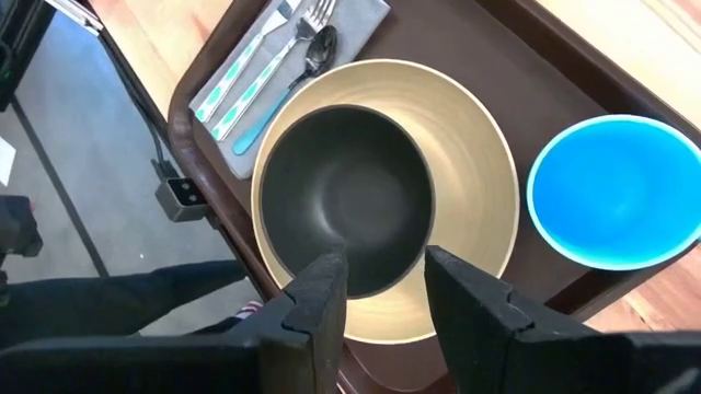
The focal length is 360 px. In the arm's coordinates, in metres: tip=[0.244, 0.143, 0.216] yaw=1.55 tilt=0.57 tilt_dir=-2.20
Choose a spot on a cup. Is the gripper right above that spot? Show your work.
Cup: at (613, 190)
Spot straight below the gripper: (487, 210)
Error right in the picture ≈ 0.089 m
Error up in the picture ≈ 0.017 m
Picture right, in the arm's axes = (cos(yaw), sin(yaw)) = (cos(1.55), sin(1.55)) = (0.021, 1.000)
Picture up, in the arm's axes = (-sin(yaw), cos(yaw)) = (-1.000, 0.021)
Move = error right · picture right + error up · picture up = 0.089 · (0.021, 1.000) + 0.017 · (-1.000, 0.021) = (-0.015, 0.089) m
Goal = tip + move = (0.244, 0.143) + (-0.015, 0.089) = (0.229, 0.232) m
Distance to move = √((-0.015)² + 0.089²) = 0.090 m
Lined up (within 0.02 m)? 0.090 ≥ 0.02, so no
